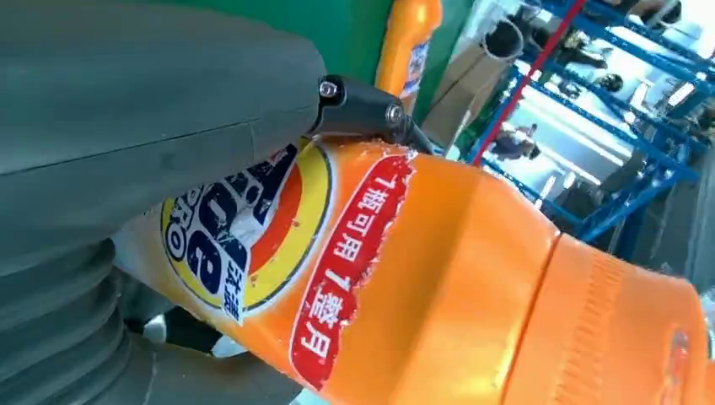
### Camera distance of the spot at (459, 120)? No need to be exact.
About 96 cm.

### Length of the straight line joining the spot at (330, 45) and the spot at (459, 120)? No need to be exact.
About 57 cm.

### So how far away from us is the spot at (330, 45) in this picture? No need to be exact.
About 47 cm.

### what depth is the spot at (429, 127) at
No need to be exact.
About 105 cm.

